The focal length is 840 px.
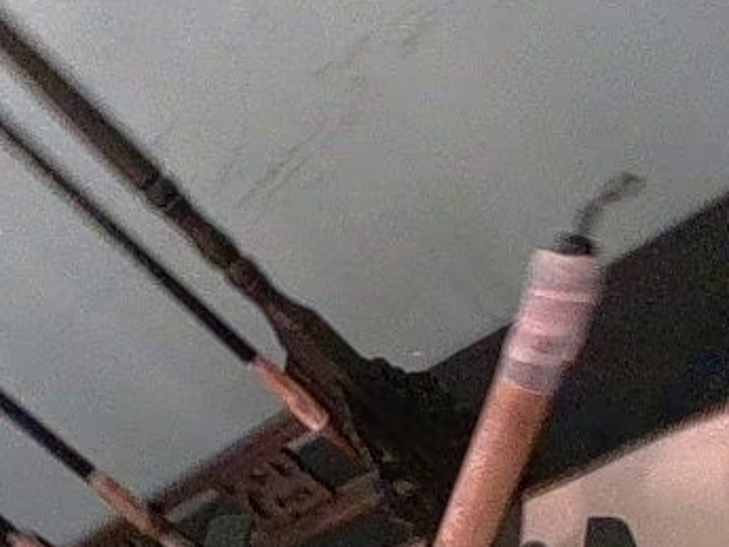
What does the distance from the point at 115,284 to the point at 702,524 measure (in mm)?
410

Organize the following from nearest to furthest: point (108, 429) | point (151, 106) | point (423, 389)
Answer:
point (423, 389)
point (151, 106)
point (108, 429)

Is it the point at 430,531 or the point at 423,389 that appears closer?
the point at 430,531

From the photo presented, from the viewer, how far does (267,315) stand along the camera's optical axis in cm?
30.7

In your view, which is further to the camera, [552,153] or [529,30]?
[552,153]

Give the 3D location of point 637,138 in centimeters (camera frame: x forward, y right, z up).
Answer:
(42.1, 13.9, 6.9)

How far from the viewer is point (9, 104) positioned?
1.635 ft

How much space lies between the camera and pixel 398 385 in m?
0.335

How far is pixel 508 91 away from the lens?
42.4cm

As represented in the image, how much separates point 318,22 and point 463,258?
15.7 centimetres

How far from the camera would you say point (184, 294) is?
0.302 meters

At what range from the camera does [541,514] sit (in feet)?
1.133

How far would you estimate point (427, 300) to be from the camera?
0.510 metres

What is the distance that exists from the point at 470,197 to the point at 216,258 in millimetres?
203

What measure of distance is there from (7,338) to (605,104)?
0.457 meters

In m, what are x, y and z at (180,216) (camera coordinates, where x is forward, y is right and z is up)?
(0.293, -0.064, 0.020)

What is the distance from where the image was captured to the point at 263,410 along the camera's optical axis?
0.599 m

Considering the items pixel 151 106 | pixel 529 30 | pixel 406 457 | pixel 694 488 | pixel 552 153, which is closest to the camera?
pixel 694 488

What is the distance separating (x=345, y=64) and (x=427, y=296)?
151mm

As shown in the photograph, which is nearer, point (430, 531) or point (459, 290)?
point (430, 531)

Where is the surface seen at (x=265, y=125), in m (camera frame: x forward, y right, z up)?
(0.468, -0.055, 0.083)

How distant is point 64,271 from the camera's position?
0.568 meters

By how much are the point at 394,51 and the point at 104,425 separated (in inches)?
15.34
